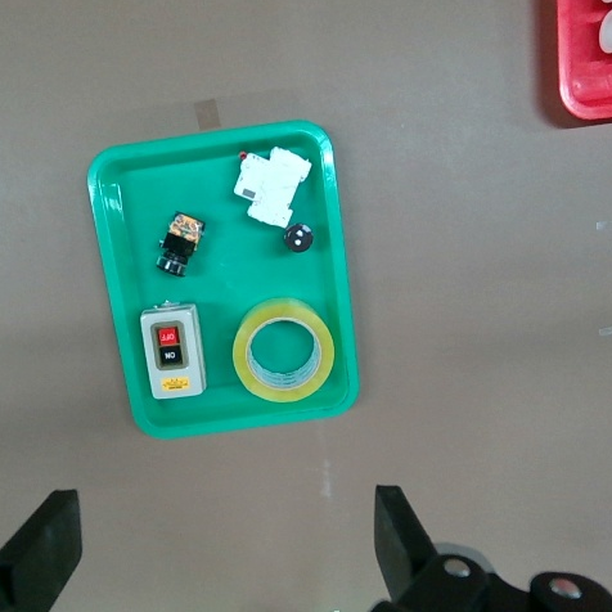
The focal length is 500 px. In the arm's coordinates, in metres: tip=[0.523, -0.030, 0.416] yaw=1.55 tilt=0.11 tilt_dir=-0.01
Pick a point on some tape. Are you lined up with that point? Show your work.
Tape: at (270, 386)
Spot straight below the gripper: (251, 292)
Offset right in the image ~ 0.019 m
Offset up in the image ~ -0.099 m
Image right, in the arm's axes = (cos(yaw), sin(yaw)) = (cos(1.55), sin(1.55)) = (0.021, 1.000)
Image up, in the arm's axes = (-sin(yaw), cos(yaw)) = (-1.000, 0.021)
Move = offset right * image right + offset up * image up = 0.019 * (0.021, 1.000) + (-0.099) * (-1.000, 0.021) = (0.099, 0.017) m
New position = tip + move = (0.523, -0.030) + (0.099, 0.017) = (0.622, -0.013) m
Length of the move = sqrt(0.099**2 + 0.017**2) = 0.100 m
Lined up (within 0.02 m)? 0.100 >= 0.02, so no
